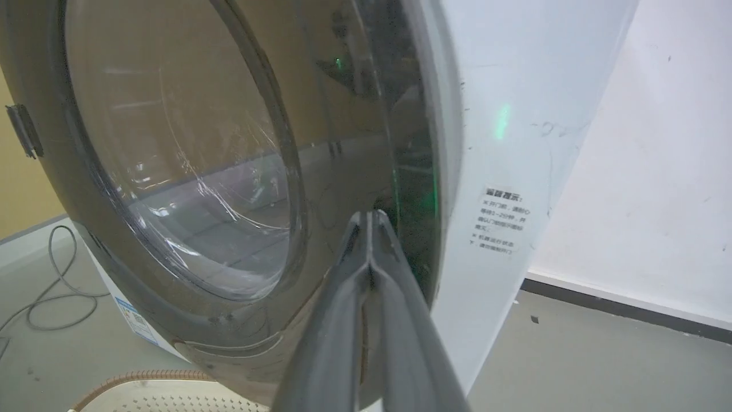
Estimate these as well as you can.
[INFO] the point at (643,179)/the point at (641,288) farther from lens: The point at (641,288)
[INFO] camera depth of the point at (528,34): 127 millimeters
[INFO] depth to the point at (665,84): 509 millimeters
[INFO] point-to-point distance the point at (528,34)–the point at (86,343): 875 millimeters
